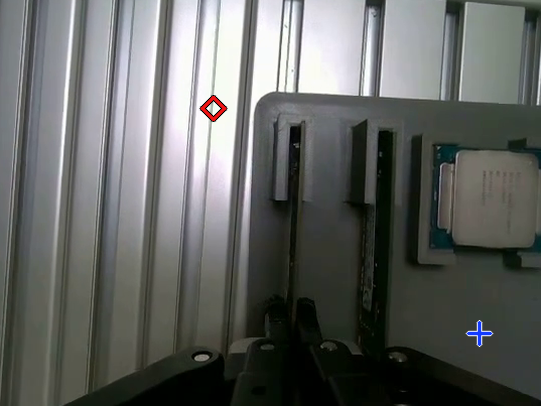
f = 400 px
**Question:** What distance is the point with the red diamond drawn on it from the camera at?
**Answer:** Around 18.6 cm

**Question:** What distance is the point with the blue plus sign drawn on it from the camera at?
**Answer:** Around 18.9 cm

